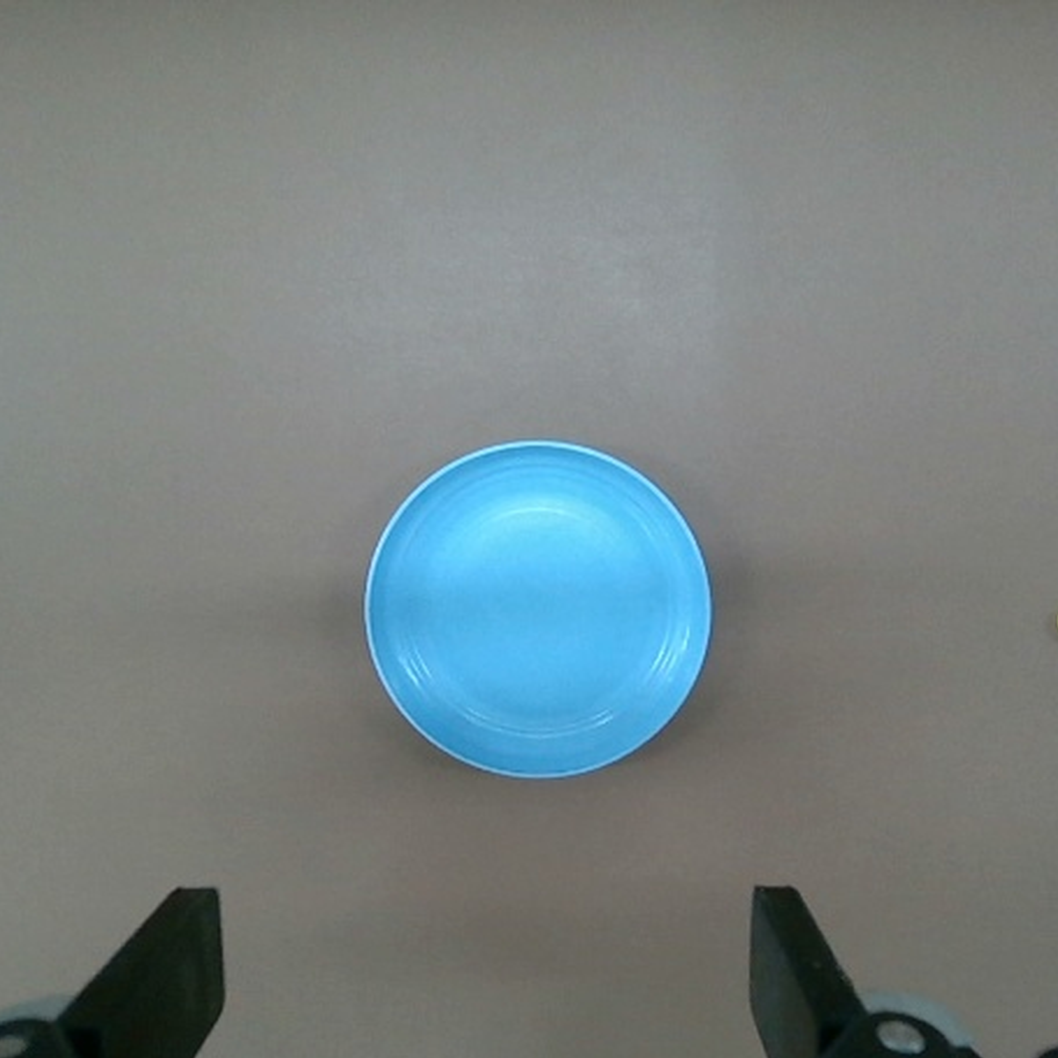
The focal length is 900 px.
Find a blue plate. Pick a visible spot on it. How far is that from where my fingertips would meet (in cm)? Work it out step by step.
Where the fingertips would meet: at (489, 906), depth ≈ 16.4 cm
Blue plate: at (534, 609), depth ≈ 53.5 cm
Forward = object depth - fingertip depth = 53.5 - 16.4 = 37.1 cm
Right of the fingertips ≈ 0.4 cm
Down from the fingertips ≈ -3.7 cm
Straight-line distance = √(forward² + right² + down²) = √(37.1² + 0.4² + (-3.7)²) = 37.3 cm
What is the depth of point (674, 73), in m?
0.492
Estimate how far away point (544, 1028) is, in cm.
58.9
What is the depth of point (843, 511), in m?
0.531
